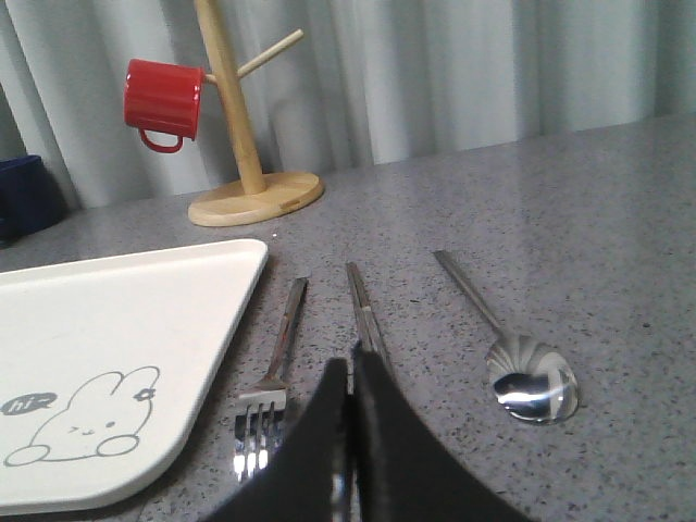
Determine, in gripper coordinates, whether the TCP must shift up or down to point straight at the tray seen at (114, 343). down
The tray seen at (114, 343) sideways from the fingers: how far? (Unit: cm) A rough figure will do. left: 15 centimeters
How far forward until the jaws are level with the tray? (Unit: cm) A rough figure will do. 21 centimeters
